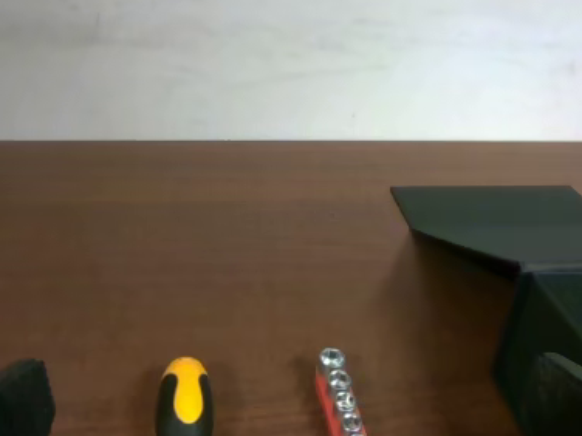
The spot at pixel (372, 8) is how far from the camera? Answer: Approximately 56 centimeters
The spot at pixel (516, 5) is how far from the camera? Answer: Approximately 57 centimeters
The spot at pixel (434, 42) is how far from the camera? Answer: Approximately 59 centimeters
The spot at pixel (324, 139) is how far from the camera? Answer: Approximately 65 centimeters
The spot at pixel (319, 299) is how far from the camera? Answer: Approximately 39 centimeters
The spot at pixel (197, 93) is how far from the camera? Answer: Approximately 60 centimeters
